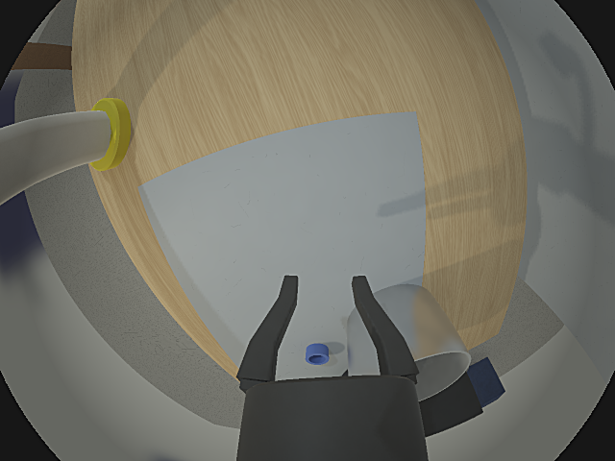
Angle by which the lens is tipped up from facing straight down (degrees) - 24 deg
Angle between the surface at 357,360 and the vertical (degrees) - 1 deg
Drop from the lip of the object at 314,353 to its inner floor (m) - 0.015 meters
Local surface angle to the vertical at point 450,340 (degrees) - 1 deg
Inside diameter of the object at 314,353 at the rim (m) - 0.023 meters
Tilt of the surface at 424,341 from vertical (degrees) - 0 deg
